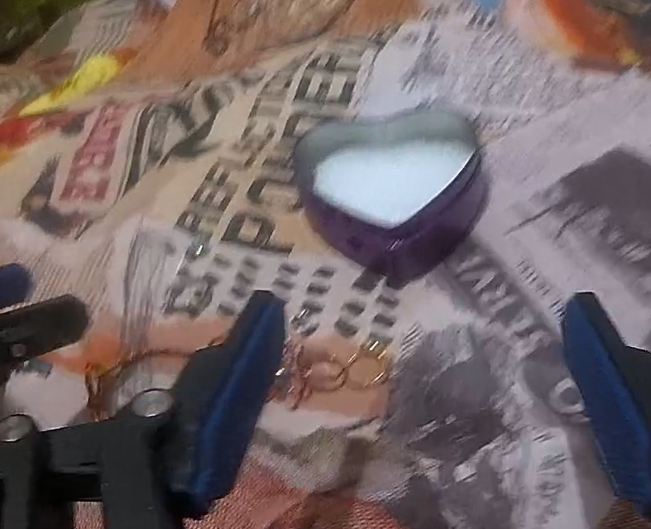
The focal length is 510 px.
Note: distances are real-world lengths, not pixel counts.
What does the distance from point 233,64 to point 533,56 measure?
37.4 centimetres

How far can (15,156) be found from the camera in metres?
0.399

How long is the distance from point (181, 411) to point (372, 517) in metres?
0.076

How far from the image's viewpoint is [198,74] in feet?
1.921

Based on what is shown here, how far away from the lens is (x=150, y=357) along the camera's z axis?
0.219 m

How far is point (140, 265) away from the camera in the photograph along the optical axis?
261 mm

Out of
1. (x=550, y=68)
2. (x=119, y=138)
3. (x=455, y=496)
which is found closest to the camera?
(x=455, y=496)

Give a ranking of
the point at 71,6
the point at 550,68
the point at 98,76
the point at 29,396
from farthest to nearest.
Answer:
1. the point at 71,6
2. the point at 98,76
3. the point at 550,68
4. the point at 29,396

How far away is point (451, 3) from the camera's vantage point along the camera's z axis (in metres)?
0.491

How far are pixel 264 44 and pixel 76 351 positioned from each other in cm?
47.6

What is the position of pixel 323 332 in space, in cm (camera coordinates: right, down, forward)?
(-0.1, 3.0, 22.2)

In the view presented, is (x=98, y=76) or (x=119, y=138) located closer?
(x=119, y=138)

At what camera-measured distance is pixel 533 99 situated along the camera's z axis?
301 mm

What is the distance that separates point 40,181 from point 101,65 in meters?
0.405

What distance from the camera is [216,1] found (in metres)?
0.633

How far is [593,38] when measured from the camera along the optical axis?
504mm

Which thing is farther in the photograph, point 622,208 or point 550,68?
point 550,68

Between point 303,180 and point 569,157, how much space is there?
15.0 centimetres

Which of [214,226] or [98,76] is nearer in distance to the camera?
[214,226]

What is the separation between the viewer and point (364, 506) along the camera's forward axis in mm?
138

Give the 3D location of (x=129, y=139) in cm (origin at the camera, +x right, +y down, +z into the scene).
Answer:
(-15.9, -9.2, 37.9)

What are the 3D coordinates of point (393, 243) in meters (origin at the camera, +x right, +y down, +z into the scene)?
(0.029, -0.009, 0.219)

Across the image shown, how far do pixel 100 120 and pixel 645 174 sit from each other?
41.3 cm
